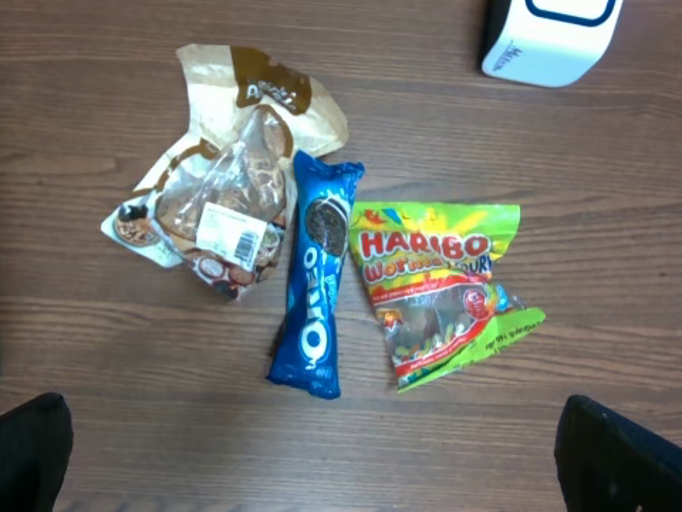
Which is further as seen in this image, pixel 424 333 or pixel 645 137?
pixel 645 137

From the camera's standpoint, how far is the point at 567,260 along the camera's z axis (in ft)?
1.43

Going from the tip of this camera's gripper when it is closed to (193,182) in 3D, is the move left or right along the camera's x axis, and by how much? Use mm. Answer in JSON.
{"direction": "left", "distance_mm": 109}

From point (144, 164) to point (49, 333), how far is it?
0.536 feet

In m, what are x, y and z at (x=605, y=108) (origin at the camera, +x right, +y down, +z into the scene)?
(0.250, -0.139, 0.453)

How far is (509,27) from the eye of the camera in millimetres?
382

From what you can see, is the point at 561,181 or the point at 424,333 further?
the point at 561,181

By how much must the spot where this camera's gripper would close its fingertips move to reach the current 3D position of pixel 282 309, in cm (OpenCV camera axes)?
(-4.3, 1.2, 30.2)

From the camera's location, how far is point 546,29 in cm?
38.2

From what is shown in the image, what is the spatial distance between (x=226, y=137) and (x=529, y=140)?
0.906 feet

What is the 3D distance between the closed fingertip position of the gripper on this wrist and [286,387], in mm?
310

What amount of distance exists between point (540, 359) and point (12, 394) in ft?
1.49

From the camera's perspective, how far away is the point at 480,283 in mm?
396

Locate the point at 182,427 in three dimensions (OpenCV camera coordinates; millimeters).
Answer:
(-133, 144, 378)

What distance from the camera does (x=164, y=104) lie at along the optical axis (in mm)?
395

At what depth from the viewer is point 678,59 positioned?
468 millimetres

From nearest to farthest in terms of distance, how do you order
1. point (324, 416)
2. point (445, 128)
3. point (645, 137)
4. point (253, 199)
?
point (253, 199) < point (324, 416) < point (445, 128) < point (645, 137)

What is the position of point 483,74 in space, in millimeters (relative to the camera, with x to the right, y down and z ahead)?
(132, -168, 438)

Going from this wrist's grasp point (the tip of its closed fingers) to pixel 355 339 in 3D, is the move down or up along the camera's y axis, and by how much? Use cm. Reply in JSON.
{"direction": "down", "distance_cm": 3.8}

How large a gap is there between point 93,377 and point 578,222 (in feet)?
1.48

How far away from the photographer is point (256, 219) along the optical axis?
0.35m

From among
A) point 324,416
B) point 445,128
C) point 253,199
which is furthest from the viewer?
point 445,128

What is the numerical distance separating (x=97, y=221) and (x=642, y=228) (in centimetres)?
49.4

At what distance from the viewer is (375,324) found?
40.7 cm

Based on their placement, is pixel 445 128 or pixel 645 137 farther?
pixel 645 137

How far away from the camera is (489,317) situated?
1.289ft

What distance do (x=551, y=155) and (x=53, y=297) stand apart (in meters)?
0.46
